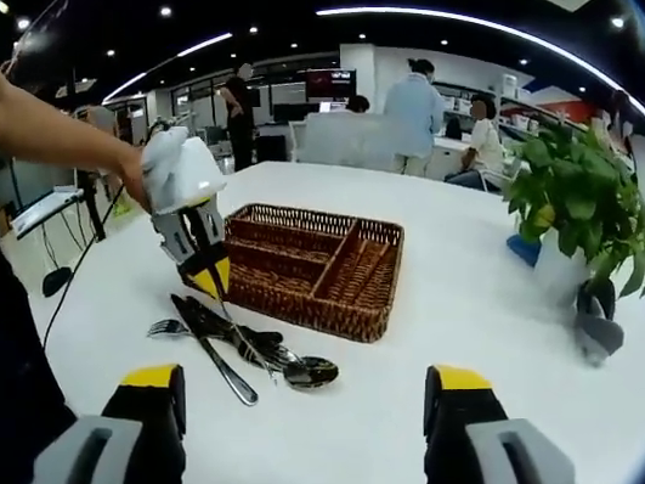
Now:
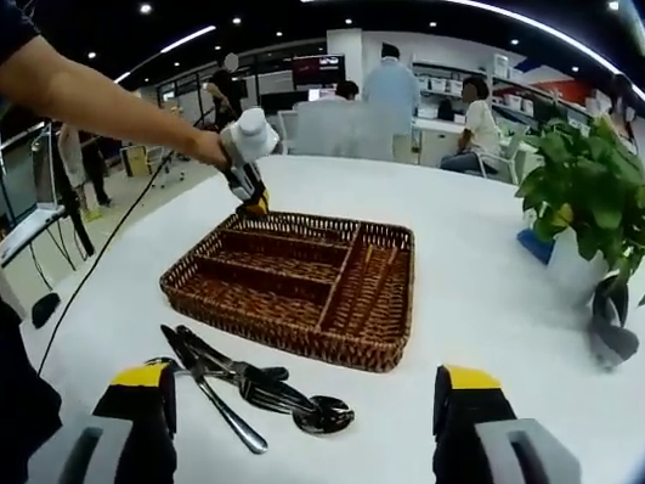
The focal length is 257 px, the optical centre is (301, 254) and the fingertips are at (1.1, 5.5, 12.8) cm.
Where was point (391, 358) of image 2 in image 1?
[375, 326]
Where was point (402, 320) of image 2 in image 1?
[388, 296]
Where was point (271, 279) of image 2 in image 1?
[273, 259]
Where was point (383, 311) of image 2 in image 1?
[371, 293]
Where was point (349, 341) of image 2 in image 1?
[337, 306]
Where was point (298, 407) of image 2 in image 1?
[289, 365]
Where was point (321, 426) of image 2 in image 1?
[309, 378]
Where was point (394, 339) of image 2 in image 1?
[378, 309]
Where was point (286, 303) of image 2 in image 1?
[285, 281]
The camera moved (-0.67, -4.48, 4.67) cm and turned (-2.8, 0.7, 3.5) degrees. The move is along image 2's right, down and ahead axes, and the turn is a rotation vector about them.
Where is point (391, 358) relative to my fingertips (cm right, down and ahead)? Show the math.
Match in image 1: (375, 326)
Lens distortion: too large to triangulate
Estimated depth ≈ 24.4 cm
Right of the camera ≈ 9.6 cm
Down from the camera ≈ 10.9 cm
From the fingertips = (right, down, depth) − fingertips = (9.6, 10.9, 24.4) − (1.1, 5.5, 12.8) = (8.5, 5.4, 11.6) cm
Between the fingers? no
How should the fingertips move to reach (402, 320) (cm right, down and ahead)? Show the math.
Match in image 1: (388, 296)
Lens distortion: too large to triangulate
Estimated depth ≈ 28.6 cm
Right of the camera ≈ 12.2 cm
Down from the camera ≈ 8.0 cm
From the fingertips = (right, down, depth) − fingertips = (12.2, 8.0, 28.6) − (1.1, 5.5, 12.8) = (11.1, 2.5, 15.8) cm
Between the fingers? no
